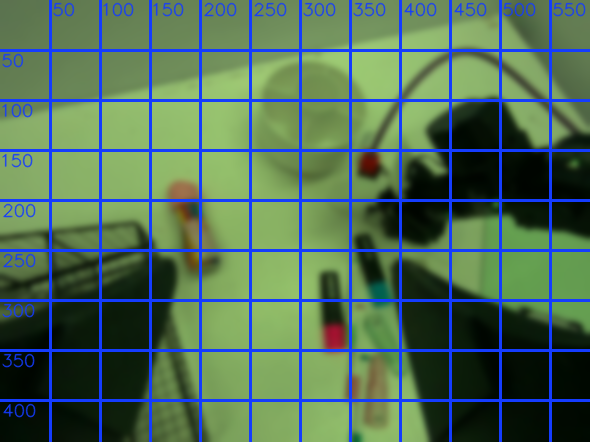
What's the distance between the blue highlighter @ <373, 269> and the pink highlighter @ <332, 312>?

about 0.085 m

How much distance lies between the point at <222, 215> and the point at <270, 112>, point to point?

about 0.159 m

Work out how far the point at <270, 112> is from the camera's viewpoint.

about 0.495 m

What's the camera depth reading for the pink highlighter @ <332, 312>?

about 0.474 m

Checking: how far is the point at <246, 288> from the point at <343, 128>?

about 0.258 m

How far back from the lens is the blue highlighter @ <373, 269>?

about 0.502 m

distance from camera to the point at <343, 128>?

about 0.505 m

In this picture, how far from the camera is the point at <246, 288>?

about 0.484 m

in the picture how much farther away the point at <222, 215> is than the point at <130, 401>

about 0.403 m

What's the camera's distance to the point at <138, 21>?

about 0.468 m

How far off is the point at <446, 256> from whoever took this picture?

about 0.540 m

